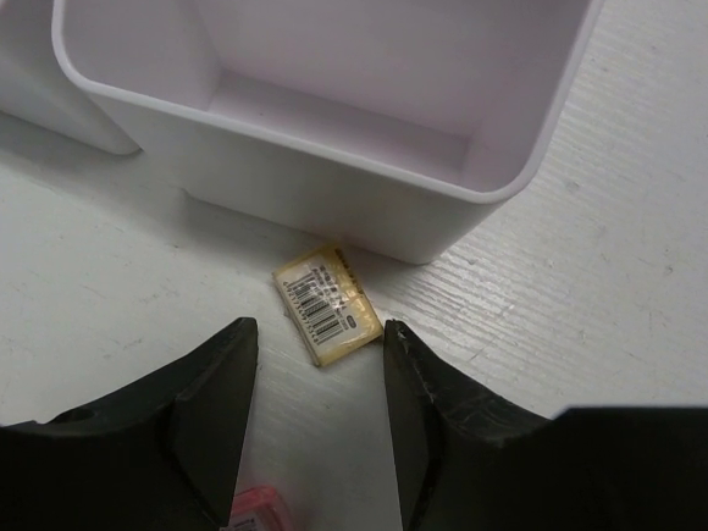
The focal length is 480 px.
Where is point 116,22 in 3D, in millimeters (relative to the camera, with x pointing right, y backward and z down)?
(-52, -102, -53)

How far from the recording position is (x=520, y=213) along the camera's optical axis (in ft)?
0.533

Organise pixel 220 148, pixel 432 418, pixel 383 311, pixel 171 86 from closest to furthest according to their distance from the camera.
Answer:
pixel 432 418
pixel 220 148
pixel 171 86
pixel 383 311

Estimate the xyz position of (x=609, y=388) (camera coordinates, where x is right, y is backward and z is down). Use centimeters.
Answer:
(8.1, -15.2, 3.9)

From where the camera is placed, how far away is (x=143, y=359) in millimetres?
150

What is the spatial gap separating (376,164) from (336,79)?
76mm

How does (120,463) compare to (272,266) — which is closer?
(120,463)

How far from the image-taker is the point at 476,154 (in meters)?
0.149

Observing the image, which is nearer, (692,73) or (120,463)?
(120,463)

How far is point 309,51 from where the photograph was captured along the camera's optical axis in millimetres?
143

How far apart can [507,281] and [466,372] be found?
0.107ft

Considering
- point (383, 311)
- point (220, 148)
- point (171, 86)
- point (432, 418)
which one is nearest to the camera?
point (432, 418)

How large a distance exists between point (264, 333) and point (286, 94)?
8.2cm

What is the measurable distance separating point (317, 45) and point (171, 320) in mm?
96

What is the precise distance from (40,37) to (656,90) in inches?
7.42

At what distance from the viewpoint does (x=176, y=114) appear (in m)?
0.091

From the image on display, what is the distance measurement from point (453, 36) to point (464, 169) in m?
0.050

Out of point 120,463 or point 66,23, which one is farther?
point 66,23

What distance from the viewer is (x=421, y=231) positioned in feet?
0.385

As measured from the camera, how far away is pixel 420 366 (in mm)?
102

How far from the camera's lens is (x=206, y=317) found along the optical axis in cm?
15.3

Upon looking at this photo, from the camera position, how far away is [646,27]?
0.177 meters

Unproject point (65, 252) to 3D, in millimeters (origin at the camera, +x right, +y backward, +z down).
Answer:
(-96, -155, -5)
